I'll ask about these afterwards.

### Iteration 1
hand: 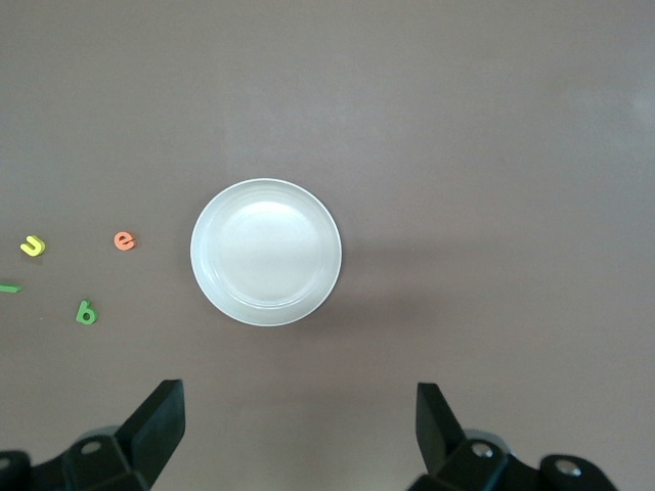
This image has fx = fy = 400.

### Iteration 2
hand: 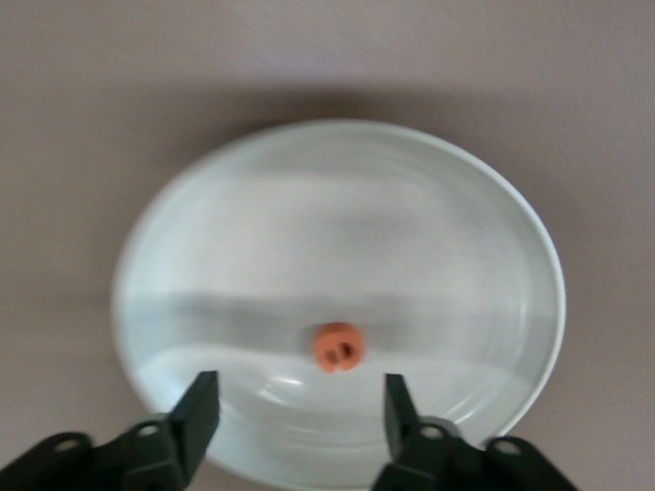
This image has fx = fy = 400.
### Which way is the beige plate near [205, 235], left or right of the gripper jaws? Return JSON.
{"estimate": "left"}

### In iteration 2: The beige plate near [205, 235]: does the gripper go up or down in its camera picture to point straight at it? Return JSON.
{"estimate": "up"}

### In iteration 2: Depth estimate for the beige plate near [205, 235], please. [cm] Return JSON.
{"estimate_cm": 17.8}

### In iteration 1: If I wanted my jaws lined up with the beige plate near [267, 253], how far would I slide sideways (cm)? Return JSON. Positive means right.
{"right_cm": -7.1}

